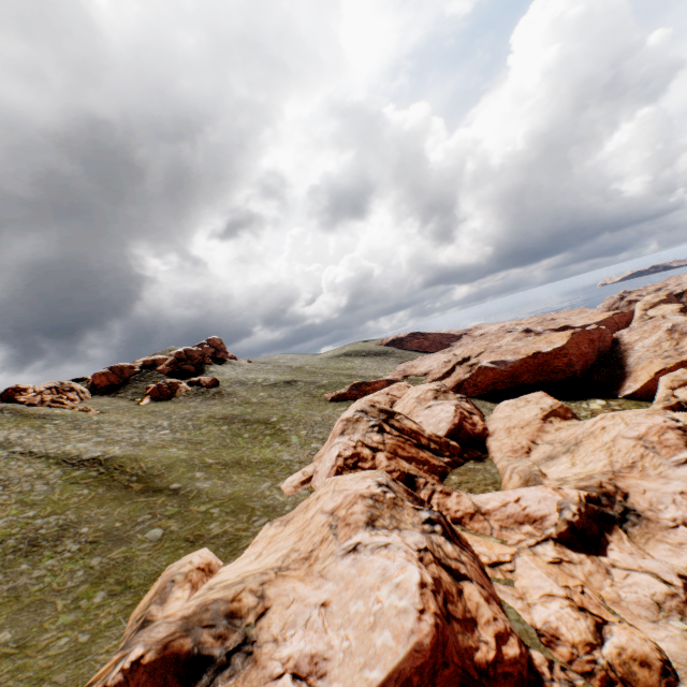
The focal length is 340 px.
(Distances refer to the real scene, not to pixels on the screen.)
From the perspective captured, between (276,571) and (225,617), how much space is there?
11.3 feet

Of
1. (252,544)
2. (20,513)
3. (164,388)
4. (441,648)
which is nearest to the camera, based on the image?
(441,648)

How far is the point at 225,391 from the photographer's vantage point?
2628 inches

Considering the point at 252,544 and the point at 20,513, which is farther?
the point at 20,513

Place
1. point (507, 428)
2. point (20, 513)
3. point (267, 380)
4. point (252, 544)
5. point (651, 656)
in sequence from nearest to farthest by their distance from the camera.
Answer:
point (651, 656), point (252, 544), point (20, 513), point (507, 428), point (267, 380)

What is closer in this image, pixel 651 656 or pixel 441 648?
pixel 441 648

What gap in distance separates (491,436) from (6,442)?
55.5m

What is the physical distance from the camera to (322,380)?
249 feet

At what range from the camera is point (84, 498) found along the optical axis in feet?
99.2

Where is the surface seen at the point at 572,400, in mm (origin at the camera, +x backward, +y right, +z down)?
(-55438, 36987, 9268)

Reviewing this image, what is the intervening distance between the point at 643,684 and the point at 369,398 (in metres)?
40.8

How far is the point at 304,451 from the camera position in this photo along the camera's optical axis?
4194 centimetres

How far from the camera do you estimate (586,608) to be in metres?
18.5

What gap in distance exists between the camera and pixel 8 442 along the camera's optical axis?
38.1 metres

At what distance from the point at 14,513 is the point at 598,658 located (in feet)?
132

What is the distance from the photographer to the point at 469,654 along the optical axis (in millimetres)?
13969

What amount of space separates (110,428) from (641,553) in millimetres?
56592

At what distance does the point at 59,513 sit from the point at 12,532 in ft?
9.62

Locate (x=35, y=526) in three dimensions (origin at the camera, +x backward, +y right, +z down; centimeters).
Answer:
(-2641, -2364, 1407)

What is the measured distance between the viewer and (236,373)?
79438mm

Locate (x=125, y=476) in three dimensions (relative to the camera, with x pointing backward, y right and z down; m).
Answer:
(-33.62, -21.38, 12.98)

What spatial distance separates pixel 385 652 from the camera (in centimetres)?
1327

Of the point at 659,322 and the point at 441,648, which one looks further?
the point at 659,322
